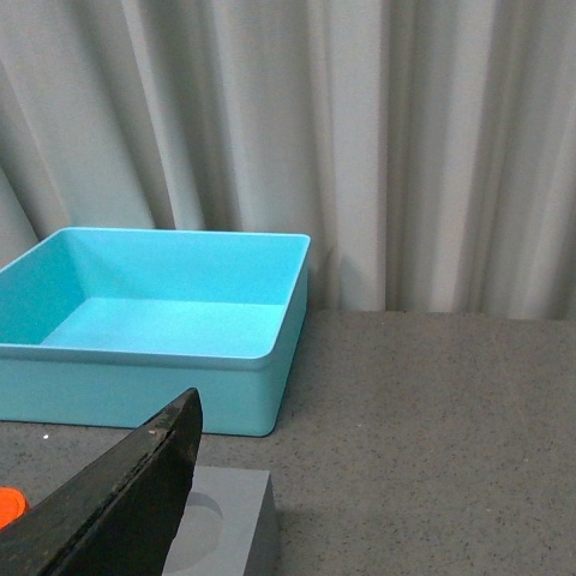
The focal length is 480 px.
### Determine how far the end effector tips are from the round-recess cube at pixel (222,528). [m] Tell me briefly.
I'd put it at 0.23 meters.

### Determine how far the end effector tips are from the bin at pixel (121,389). [m] Tell me briefly.
I'd put it at 0.37 meters.

